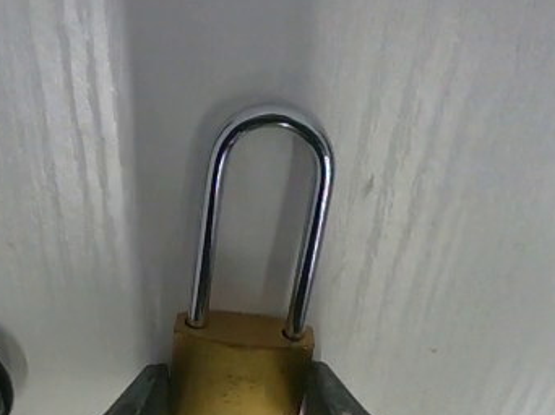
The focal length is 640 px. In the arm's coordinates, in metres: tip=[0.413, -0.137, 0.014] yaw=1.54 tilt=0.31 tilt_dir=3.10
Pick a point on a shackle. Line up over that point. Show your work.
Shackle: at (266, 115)
Where the gripper would land: (236, 373)
Gap right in the picture ~ 0.006 m
Gap up in the picture ~ 0.062 m
Picture right, in the arm's axes = (cos(yaw), sin(yaw)) = (cos(1.54), sin(1.54)) = (0.031, 1.000)
Picture up, in the arm's axes = (-sin(yaw), cos(yaw)) = (-1.000, 0.031)
Move = gap right * picture right + gap up * picture up = 0.006 * (0.031, 1.000) + 0.062 * (-1.000, 0.031) = (-0.062, 0.008) m
New position = tip + move = (0.413, -0.137) + (-0.062, 0.008) = (0.351, -0.129) m
Distance to move = sqrt((-0.062)**2 + 0.008**2) = 0.063 m
Lined up before moving (within 0.02 m)? 0.063 >= 0.02, so no
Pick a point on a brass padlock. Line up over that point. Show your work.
Brass padlock: at (239, 362)
Where the gripper would land: (236, 373)
Gap right in the picture ~ 0.002 m
Gap up in the picture ~ 0.012 m
Picture right, in the arm's axes = (cos(yaw), sin(yaw)) = (cos(1.54), sin(1.54)) = (0.031, 1.000)
Picture up, in the arm's axes = (-sin(yaw), cos(yaw)) = (-1.000, 0.031)
Move = gap right * picture right + gap up * picture up = 0.002 * (0.031, 1.000) + 0.012 * (-1.000, 0.031) = (-0.012, 0.002) m
New position = tip + move = (0.413, -0.137) + (-0.012, 0.002) = (0.401, -0.135) m
Distance to move = sqrt((-0.012)**2 + 0.002**2) = 0.012 m
Lined up before moving (within 0.02 m)? 0.012 < 0.02, so yes
